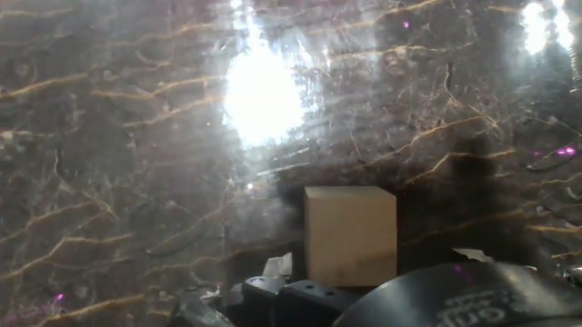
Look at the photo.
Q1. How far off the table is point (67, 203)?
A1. 0.000 m

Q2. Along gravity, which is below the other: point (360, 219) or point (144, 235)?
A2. Point (144, 235)

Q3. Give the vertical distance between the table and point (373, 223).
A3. 0.049 m

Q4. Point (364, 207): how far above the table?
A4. 0.049 m

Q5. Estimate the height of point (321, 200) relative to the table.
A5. 0.048 m

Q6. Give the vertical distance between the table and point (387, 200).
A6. 0.049 m

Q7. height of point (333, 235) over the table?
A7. 0.049 m

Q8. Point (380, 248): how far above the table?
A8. 0.050 m

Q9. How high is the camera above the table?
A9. 0.269 m

